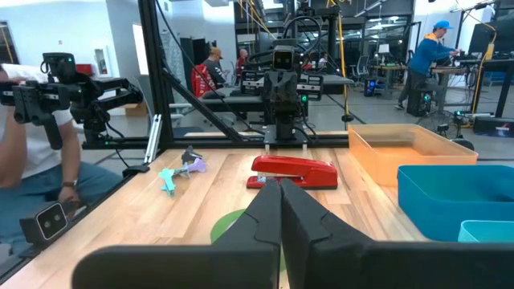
If a rail moved the gripper sideways until it reached the red stapler, would it carry the gripper left or right in the camera image?
Answer:
right
Does the right half of the photo contain more or less of the blue bin at column 446, row 201 than the left half?
Answer:
more
If a tool sits on the left side of the red stapler in the camera's view and pushes it sideways, will the red stapler move away from the gripper?
Answer:
yes
